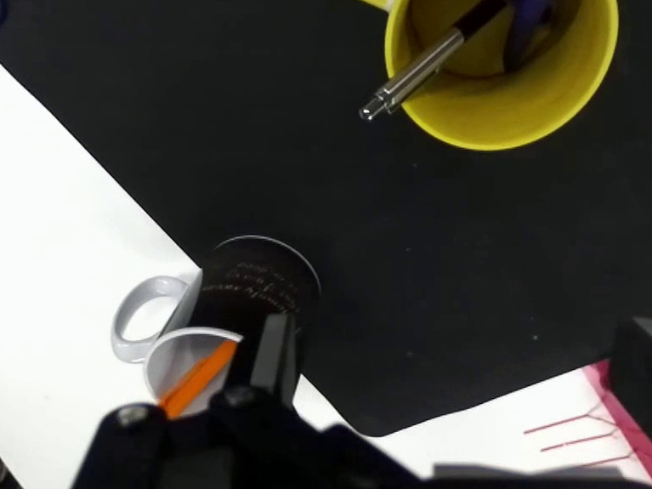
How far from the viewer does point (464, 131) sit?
0.842ft

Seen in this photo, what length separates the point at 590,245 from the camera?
1.216 ft

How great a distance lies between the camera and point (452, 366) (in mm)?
442

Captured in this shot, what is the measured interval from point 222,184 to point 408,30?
16.9 cm

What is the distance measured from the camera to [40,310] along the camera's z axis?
0.494 metres

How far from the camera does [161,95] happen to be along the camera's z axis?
37.0 centimetres

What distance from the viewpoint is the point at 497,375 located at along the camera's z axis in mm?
438

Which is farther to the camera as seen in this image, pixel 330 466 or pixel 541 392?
pixel 541 392

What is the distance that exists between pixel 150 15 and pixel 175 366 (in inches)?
7.92

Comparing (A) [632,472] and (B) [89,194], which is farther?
(A) [632,472]

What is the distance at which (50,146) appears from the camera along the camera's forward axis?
40.7 cm

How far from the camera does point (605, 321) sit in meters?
0.397

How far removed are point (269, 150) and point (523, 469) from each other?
33.1 cm

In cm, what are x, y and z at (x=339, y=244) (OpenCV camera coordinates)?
(0.9, 0.0, 40.3)

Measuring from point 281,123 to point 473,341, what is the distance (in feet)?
0.655

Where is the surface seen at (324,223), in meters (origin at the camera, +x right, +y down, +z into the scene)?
(-0.001, -0.014, 0.396)

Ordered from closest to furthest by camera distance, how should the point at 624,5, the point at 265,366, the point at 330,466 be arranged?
1. the point at 330,466
2. the point at 265,366
3. the point at 624,5

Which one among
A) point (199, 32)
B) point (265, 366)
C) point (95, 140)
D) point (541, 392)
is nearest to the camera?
point (265, 366)

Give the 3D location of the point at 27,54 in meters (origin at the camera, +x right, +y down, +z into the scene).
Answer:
(-0.175, -0.111, 0.372)

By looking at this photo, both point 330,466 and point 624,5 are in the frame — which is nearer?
point 330,466

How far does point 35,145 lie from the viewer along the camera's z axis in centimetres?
40.9

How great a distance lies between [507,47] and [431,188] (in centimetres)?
9.9

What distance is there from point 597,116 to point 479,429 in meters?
0.260
